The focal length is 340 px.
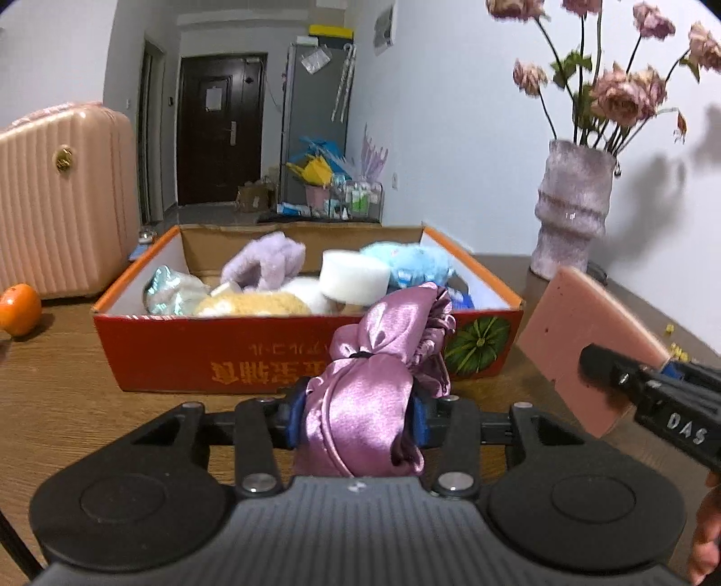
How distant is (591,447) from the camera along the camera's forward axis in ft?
0.203

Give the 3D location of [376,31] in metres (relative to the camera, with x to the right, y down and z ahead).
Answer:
(0.119, -1.847, 1.761)

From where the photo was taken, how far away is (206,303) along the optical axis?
0.245 m

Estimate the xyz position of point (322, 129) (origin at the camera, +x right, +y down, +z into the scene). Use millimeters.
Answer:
(-316, -1485, 2627)

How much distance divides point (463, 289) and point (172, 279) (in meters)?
0.281

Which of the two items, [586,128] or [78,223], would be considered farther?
[586,128]

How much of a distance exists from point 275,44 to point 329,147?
103.37 inches

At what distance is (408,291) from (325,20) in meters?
3.860

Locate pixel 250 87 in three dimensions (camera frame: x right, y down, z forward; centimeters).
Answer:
(-143.9, -283.7, 364.2)

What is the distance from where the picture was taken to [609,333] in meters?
0.163

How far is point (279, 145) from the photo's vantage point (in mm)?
4158

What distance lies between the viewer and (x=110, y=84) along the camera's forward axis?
1625 mm

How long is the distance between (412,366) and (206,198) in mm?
4807

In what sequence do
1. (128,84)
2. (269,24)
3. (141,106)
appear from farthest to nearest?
(269,24) → (141,106) → (128,84)

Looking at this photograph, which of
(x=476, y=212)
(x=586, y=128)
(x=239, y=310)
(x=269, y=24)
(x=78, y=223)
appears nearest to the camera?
(x=239, y=310)

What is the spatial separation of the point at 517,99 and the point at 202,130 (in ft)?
13.894

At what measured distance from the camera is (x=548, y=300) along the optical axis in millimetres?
207

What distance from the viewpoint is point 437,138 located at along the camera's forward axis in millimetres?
1312

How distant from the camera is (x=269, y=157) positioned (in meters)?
4.207

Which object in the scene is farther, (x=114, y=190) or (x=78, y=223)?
(x=114, y=190)

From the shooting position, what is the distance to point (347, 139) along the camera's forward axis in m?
2.667

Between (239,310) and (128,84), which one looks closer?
(239,310)

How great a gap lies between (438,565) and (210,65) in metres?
4.948
